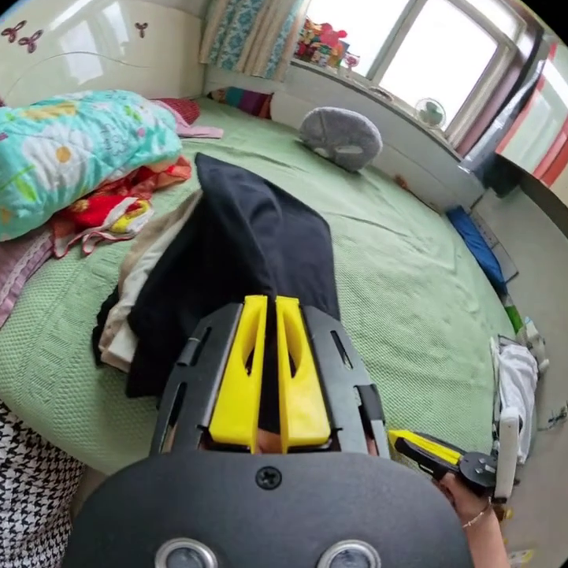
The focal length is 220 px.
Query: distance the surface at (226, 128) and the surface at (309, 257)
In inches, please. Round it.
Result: 38 inches.
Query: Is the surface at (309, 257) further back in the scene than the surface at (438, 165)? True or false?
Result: False.
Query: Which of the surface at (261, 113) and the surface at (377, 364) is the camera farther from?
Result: The surface at (261, 113).
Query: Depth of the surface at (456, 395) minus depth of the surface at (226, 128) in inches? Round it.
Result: -21 inches.
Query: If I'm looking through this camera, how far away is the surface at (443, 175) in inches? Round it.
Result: 54 inches.
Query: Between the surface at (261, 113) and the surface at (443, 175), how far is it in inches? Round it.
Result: 55 inches.
